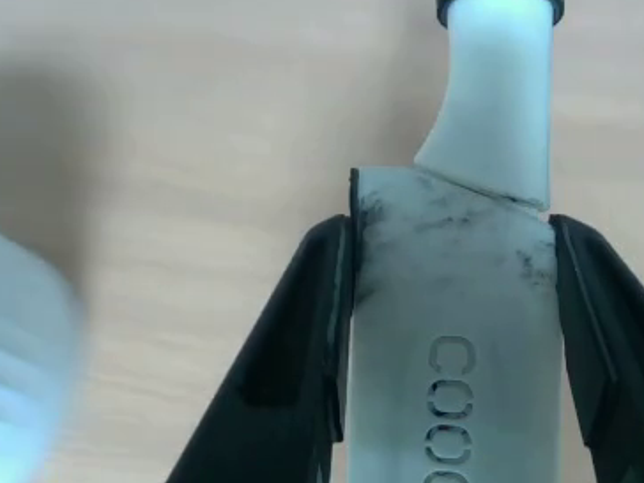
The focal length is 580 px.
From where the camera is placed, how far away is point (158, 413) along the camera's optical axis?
0.336 m

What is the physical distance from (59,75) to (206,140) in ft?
0.486

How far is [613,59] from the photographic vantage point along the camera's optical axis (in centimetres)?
40.9

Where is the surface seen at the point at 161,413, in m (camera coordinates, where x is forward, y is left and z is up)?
(0.335, 0.087, -0.096)

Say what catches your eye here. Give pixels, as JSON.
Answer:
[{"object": "knife", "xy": [455, 356]}]

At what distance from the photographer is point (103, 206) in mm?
410

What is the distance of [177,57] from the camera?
0.481 metres

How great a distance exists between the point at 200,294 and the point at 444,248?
250mm

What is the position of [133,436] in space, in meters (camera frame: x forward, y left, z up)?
(0.332, 0.101, -0.107)

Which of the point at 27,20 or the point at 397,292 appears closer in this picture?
the point at 397,292

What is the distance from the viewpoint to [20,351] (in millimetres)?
287

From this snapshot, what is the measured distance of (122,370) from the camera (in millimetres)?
351

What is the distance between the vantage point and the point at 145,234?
0.393m

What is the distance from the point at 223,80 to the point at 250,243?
0.154 metres

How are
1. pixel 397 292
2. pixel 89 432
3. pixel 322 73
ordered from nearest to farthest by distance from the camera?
pixel 397 292 → pixel 89 432 → pixel 322 73

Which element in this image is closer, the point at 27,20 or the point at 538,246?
the point at 538,246

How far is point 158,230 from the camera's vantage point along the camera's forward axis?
15.46 inches

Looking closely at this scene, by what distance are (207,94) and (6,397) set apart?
0.842 feet
